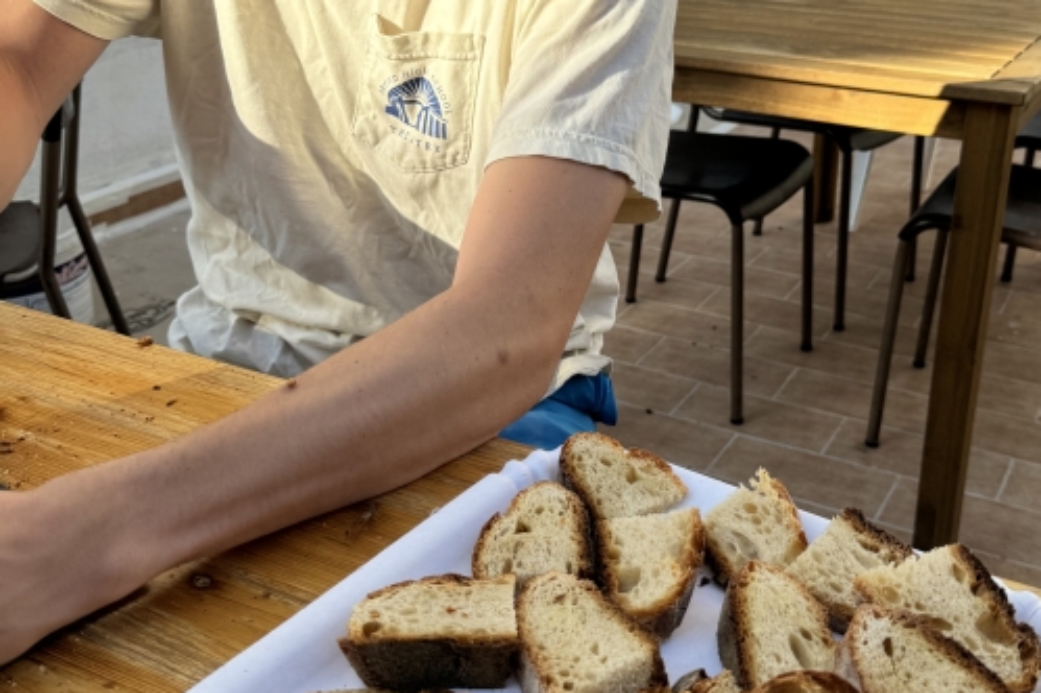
Depth estimate for the wooden table leg at pixel column 964, row 320, please. I need it in meters. Answer in a sentence.

Measured from the camera, the wooden table leg at pixel column 964, row 320 is 1.99 metres away.

